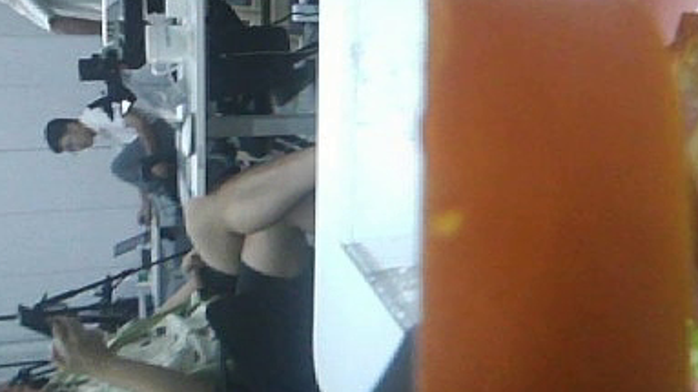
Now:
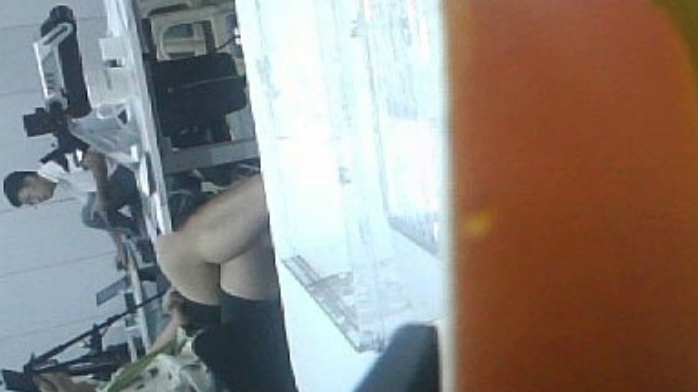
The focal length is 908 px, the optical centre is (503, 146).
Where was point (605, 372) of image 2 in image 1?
moved
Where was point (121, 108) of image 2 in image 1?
[175, 66]
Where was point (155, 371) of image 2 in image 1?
[163, 330]
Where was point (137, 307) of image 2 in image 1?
[152, 264]
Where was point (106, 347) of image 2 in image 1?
[116, 299]
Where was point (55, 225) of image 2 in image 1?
[87, 172]
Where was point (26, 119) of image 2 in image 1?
[81, 63]
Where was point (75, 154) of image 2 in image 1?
[122, 104]
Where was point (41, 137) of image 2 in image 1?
[92, 83]
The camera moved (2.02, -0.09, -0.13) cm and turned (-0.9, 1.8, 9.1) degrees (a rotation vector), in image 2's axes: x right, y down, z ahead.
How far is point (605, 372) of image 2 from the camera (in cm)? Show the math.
Same point in image 1: it moved, so can't triangulate
Depth: about 6.5 cm
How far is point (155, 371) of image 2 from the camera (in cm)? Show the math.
Same point in image 1: (163, 330)
Lens distortion: small
Without the rotation = (163, 330) rotated by (0.9, -1.8, -9.1) degrees = (164, 371)
Disparity in x = 164 - 155 = 9 px, too small to triangulate
Depth: about 218.5 cm
